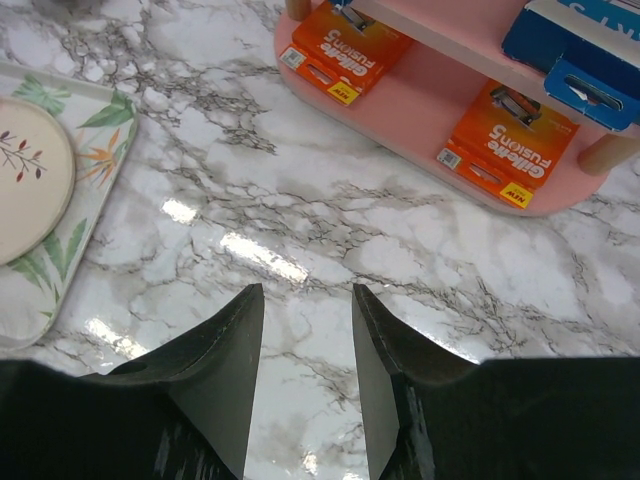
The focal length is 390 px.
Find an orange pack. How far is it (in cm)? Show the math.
Pixel: (343, 52)
Endpoints: (304, 21), (382, 75)
Size in pixels = sqrt((382 - 304)**2 + (75 - 21)**2) = 95 px
Physical size ~ 10.6 cm
Depth = focal length * physical size / size in pixels = 390 * 10.6 / 95 = 43.5 cm
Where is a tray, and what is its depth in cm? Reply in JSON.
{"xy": [96, 115], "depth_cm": 46.3}
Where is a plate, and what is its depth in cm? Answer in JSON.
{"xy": [36, 154], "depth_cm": 44.4}
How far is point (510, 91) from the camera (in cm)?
39.3
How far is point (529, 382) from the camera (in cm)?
3.2
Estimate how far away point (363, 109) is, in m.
0.42
